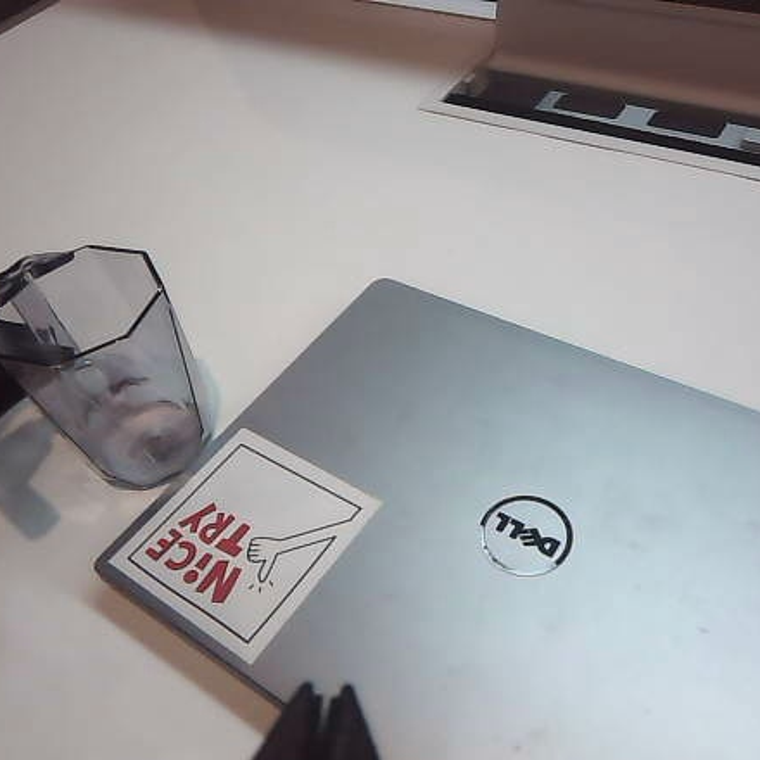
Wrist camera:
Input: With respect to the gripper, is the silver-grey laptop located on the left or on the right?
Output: right
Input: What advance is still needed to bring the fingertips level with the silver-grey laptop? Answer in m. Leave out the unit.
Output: 0.147
